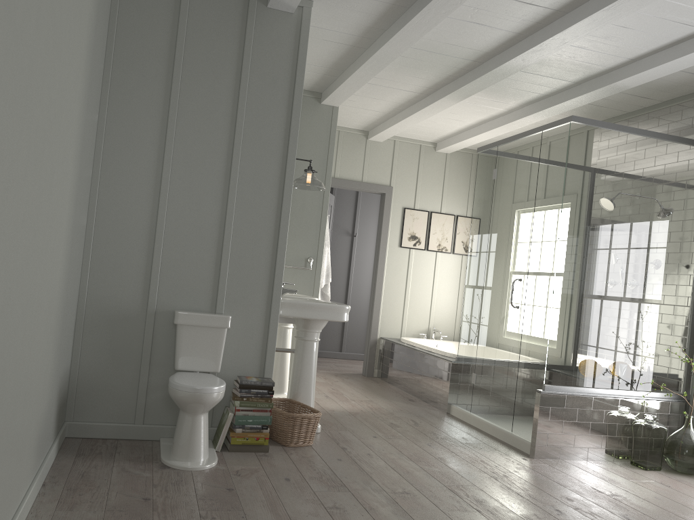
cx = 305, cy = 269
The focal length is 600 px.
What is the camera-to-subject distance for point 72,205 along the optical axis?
9.19 feet

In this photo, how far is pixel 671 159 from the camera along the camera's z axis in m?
4.34

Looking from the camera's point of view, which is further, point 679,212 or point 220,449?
point 679,212

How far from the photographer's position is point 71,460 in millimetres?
3052

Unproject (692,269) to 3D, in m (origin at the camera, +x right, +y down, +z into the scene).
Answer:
(2.85, 0.00, 4.40)

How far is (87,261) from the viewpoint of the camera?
3.44 metres

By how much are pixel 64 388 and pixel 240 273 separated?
1.18 meters

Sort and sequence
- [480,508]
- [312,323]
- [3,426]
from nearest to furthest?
[3,426] → [480,508] → [312,323]

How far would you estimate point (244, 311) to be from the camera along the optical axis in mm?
3675

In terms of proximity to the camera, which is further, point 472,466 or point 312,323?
point 312,323

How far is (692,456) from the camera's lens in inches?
157

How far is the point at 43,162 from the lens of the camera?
2000 mm

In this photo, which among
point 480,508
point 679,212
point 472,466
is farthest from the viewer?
point 679,212

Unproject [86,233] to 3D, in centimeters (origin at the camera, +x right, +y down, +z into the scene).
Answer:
(-125, -20, 344)

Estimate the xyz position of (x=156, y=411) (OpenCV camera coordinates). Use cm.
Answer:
(-88, 84, 355)

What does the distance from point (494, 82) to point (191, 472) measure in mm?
3527

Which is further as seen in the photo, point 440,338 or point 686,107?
point 440,338

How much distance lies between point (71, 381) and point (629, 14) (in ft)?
12.2

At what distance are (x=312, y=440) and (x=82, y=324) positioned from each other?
1574 millimetres

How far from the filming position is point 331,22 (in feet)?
13.2

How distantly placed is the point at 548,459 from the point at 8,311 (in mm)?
3630

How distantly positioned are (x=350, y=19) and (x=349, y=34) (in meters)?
0.24

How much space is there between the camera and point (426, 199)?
23.0 feet
